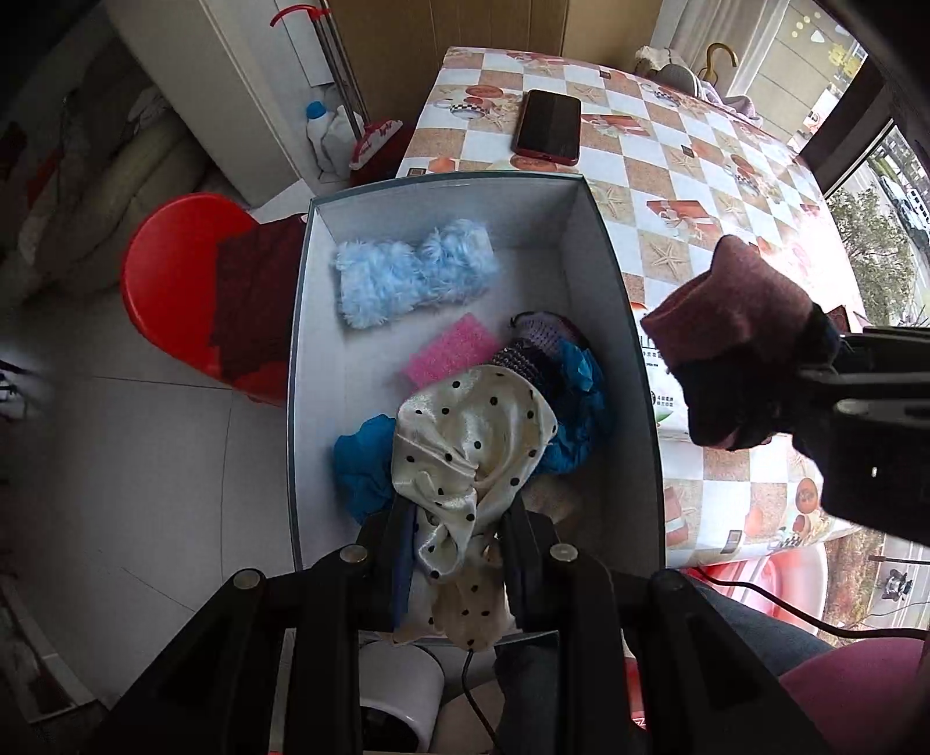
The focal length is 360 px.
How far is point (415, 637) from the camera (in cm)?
9.2
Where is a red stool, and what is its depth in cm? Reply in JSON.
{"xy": [175, 279], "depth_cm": 46.2}
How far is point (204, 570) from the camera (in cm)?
79.2
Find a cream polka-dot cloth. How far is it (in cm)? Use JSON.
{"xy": [471, 442], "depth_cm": 10.4}
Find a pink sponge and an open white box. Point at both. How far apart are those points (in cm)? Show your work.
Pink sponge: at (451, 349), depth ≈ 26.7 cm
Open white box: at (326, 326), depth ≈ 25.1 cm
Gap across the image ≈ 9.5 cm
Depth gap = 26.7 − 25.1 = 1.6 cm
Total distance = √(gap across the image² + depth gap²) = √(9.5² + 1.6²) = 9.6 cm
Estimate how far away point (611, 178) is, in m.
0.329
